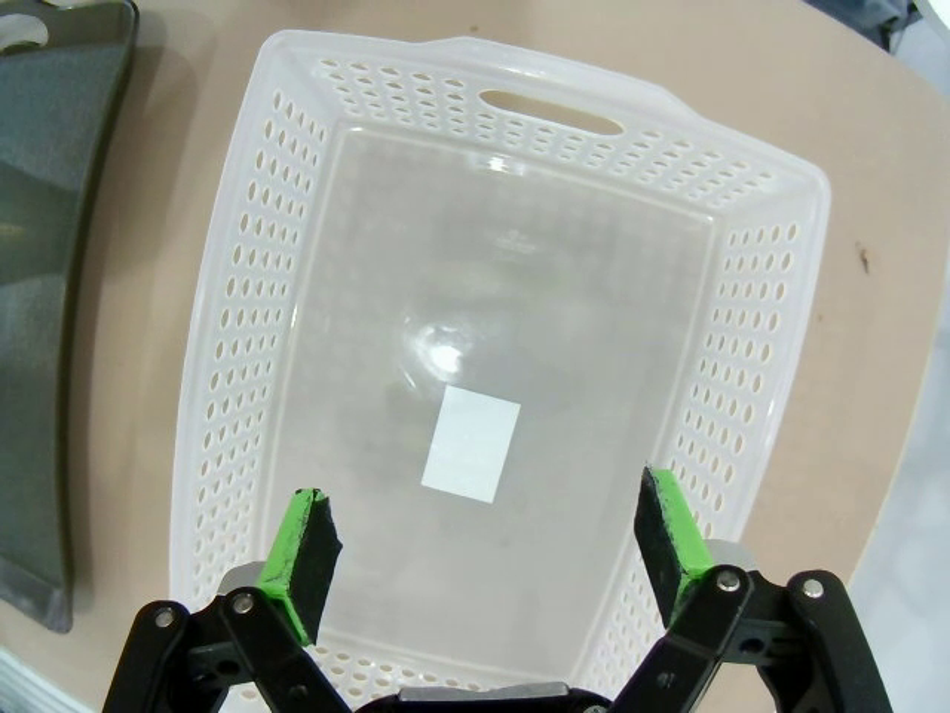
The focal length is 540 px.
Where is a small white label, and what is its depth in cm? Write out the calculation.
Pixel: (477, 422)
Edges: (457, 493), (483, 396)
Size in the image = √((483 − 457)² + (493 − 396)²) = 100 px
True size ≈ 5.0 cm
Depth = focal length × true size / size in the image = 540 × 5.0 / 100 = 27.0 cm
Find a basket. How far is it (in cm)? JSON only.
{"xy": [499, 282], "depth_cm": 24.4}
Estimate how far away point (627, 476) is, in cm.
25.7
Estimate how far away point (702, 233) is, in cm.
24.0
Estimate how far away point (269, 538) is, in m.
0.26
